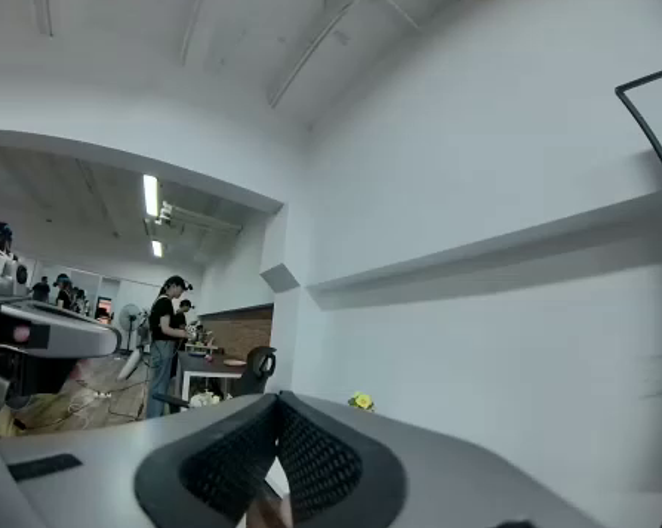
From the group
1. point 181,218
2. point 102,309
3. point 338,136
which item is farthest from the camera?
point 102,309

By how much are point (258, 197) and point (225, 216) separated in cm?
241.9

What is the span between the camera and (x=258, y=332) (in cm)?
242.3

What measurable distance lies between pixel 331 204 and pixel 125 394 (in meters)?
3.435

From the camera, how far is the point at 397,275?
1182 millimetres

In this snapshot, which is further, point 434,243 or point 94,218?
point 94,218

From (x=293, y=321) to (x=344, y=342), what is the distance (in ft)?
1.233

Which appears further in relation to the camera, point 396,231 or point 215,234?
point 215,234

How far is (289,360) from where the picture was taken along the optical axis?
139.6cm

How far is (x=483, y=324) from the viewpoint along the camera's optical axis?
0.802 metres

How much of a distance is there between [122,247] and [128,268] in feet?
1.867

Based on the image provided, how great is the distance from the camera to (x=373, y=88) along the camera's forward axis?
4.783 ft

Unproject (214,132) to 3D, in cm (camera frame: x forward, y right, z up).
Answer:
(143.4, -84.4, 103.4)

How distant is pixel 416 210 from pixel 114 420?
3.145 metres

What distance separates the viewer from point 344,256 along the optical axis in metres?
1.302

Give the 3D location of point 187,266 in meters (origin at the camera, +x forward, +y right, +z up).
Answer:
(5.055, -3.716, -0.025)

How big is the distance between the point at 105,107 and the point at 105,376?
378.9 cm

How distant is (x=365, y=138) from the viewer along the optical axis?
1.414m

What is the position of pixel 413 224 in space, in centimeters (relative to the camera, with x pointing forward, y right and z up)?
(99.6, 37.0, 17.8)

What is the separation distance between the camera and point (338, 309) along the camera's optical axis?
1460mm

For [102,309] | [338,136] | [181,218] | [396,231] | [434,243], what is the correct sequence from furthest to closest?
[102,309] > [181,218] > [338,136] > [396,231] > [434,243]

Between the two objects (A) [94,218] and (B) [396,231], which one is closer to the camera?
(B) [396,231]

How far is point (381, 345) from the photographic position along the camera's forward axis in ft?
3.730
